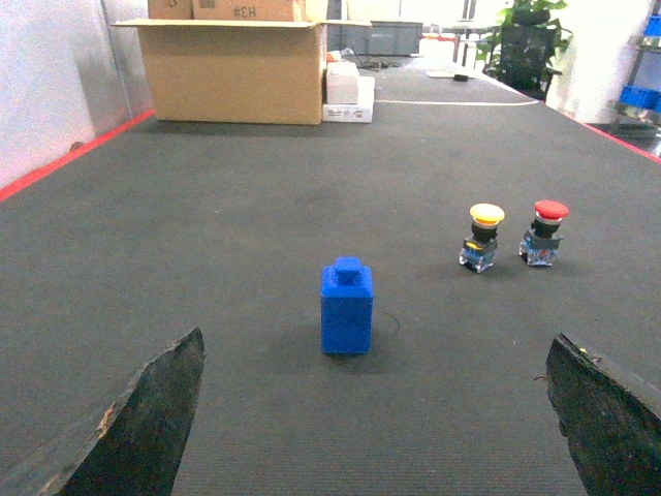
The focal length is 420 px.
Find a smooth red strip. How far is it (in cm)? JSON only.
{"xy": [31, 178], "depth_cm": 80.5}
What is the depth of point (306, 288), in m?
0.486
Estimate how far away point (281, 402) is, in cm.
35.3
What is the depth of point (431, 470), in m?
0.304
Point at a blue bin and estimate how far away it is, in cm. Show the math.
Location: (347, 297)
Edge pixels: (321, 305), (372, 305)
Span in pixels = 372 - 321 = 51 px
True span ~ 4.4 cm
Distance = focal length * true span / span in pixels = 420 * 4.4 / 51 = 36.2 cm
